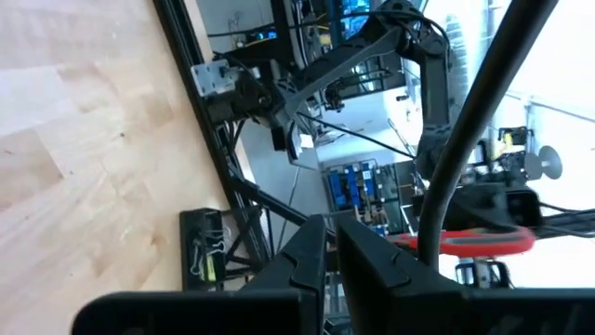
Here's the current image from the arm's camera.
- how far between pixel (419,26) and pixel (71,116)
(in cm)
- About 50.8 cm apart.
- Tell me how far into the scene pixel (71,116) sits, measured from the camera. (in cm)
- Somewhere near 28.3 cm.
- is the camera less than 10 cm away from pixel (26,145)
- nope
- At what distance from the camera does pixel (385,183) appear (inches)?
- That's 180.7 in.
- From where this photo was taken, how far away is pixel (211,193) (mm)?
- I'd say 534 mm.
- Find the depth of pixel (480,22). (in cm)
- The camera is 368.6 cm from pixel (480,22).
